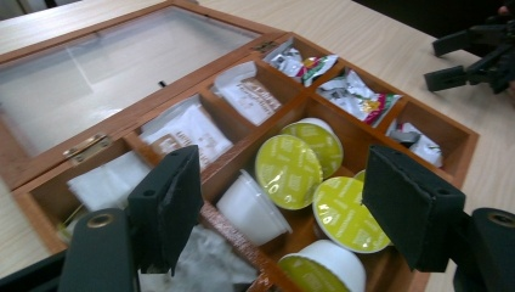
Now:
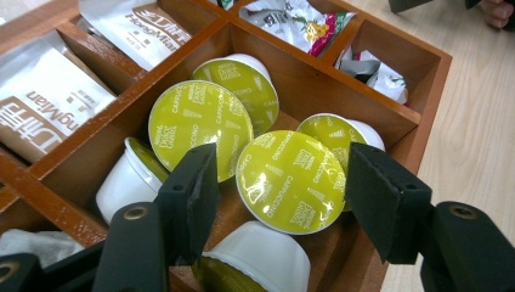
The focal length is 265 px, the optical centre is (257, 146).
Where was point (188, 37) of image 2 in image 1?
[276, 102]
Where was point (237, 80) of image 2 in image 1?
[314, 137]
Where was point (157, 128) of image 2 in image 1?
[261, 165]
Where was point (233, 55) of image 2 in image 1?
[310, 119]
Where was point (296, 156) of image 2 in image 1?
[356, 196]
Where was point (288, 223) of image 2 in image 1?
[352, 243]
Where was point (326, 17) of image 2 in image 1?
[377, 96]
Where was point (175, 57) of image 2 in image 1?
[275, 118]
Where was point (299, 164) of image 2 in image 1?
[358, 203]
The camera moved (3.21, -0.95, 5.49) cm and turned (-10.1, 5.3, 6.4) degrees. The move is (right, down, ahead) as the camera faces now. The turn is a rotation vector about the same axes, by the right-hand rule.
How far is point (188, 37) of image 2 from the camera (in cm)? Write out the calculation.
Match in image 1: (276, 102)
Lens distortion: small
Without the rotation = (276, 102) rotated by (10.1, -5.3, -6.4) degrees = (244, 52)
Parallax in x = 244 - 188 = 56 px
Pixels from centre = 244 - 257 = -13 px
Depth = (focal length · move right - pixels from centre · move ahead) / parallax = (265 · 3.21 - (-13) · 5.49) / 56 = (850.65 - (-71.37)) / 56 = 922.02 / 56 = 16.5 cm
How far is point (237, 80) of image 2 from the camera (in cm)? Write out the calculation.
Match in image 1: (314, 137)
Lens distortion: small
Without the rotation = (314, 137) rotated by (10.1, -5.3, -6.4) degrees = (286, 85)
Parallax in x = 286 - 237 = 49 px
Pixels from centre = 286 - 257 = 29 px
Depth = (focal length · move right - pixels from centre · move ahead) / parallax = (265 · 3.21 - 29 · 5.49) / 49 = (850.65 - 159.21) / 49 = 691.44 / 49 = 14.1 cm
